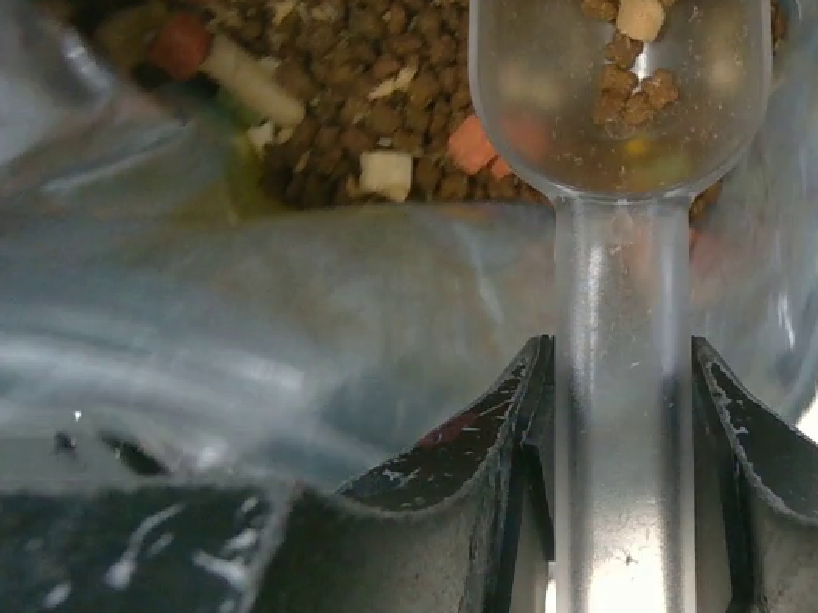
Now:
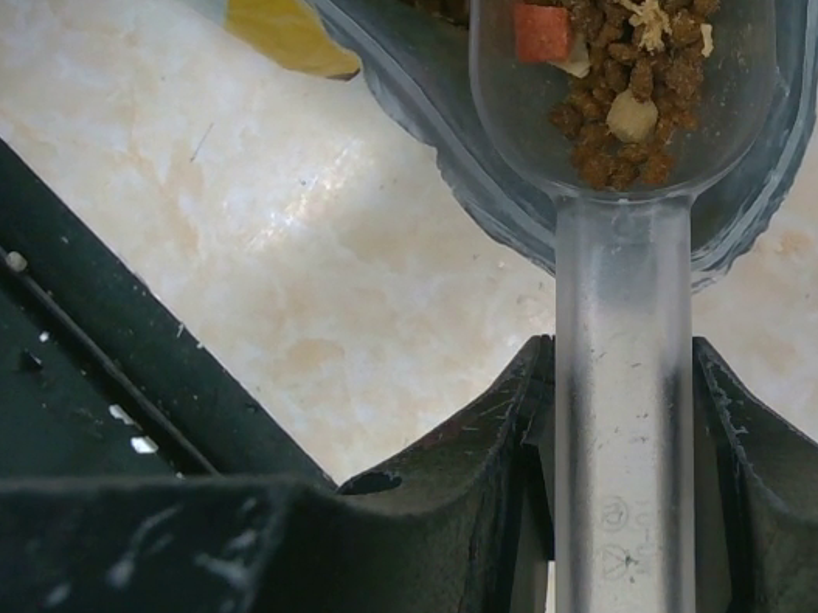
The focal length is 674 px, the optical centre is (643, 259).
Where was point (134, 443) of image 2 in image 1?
hidden
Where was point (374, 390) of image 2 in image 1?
hidden
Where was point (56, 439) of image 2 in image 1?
hidden
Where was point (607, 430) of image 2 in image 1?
moved
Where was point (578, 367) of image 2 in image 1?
moved
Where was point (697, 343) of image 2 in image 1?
on the gripper
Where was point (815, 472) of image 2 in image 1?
on the gripper
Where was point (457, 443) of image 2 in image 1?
on the gripper
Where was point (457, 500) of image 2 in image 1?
on the gripper
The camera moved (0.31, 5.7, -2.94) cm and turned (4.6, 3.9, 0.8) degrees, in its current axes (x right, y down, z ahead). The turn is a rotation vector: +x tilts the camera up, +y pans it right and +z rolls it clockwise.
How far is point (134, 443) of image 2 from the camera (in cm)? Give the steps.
In image 1: hidden, so can't triangulate
Estimated depth: about 27.7 cm
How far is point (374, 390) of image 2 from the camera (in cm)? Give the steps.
In image 1: hidden, so can't triangulate
Estimated depth: about 28.4 cm
